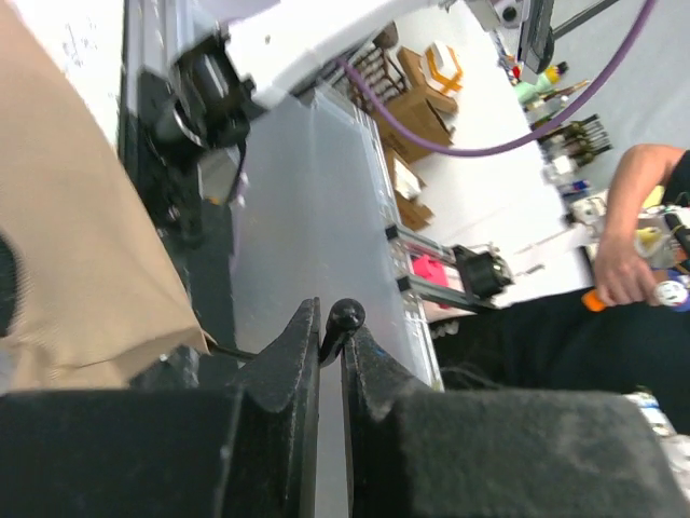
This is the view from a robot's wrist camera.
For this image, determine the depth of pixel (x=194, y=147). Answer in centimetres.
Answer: ~42.9 cm
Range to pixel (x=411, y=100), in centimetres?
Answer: ~214.8 cm
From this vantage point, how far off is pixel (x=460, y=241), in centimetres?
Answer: ~220.7 cm
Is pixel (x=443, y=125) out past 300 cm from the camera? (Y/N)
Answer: N
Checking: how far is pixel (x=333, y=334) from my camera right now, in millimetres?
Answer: ~120 mm
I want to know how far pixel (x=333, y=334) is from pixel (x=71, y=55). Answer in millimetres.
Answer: ~463 mm
